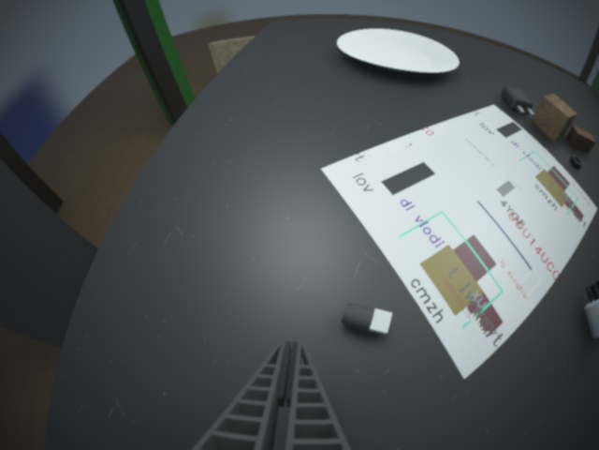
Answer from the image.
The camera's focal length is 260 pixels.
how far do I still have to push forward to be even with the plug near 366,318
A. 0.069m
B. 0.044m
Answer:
B
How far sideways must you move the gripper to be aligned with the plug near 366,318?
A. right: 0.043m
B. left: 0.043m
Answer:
A
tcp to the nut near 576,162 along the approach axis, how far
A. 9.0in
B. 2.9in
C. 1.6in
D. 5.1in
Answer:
D
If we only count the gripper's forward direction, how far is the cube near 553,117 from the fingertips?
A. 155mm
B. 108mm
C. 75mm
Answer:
A
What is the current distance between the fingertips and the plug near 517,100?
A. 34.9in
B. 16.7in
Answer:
B
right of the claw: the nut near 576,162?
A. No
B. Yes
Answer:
B
